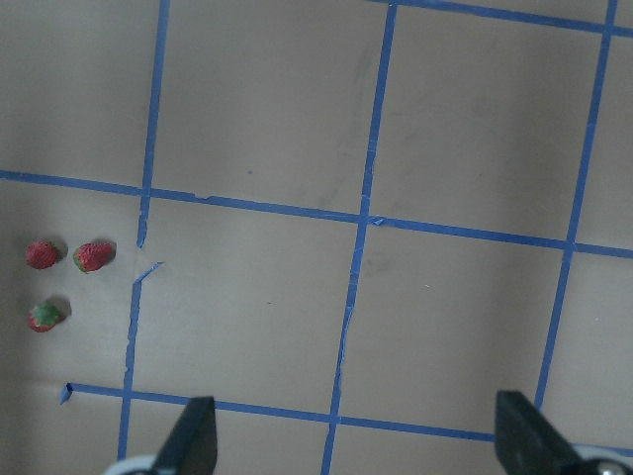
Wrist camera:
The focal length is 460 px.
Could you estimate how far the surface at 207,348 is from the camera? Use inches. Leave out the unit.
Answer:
20.9
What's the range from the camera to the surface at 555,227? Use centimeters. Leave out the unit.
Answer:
51.6
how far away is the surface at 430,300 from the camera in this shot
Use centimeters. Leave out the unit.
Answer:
52.5
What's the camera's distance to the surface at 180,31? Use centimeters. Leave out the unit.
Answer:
49.1
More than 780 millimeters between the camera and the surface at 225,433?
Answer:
no
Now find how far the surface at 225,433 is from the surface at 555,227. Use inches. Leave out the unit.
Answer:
17.7
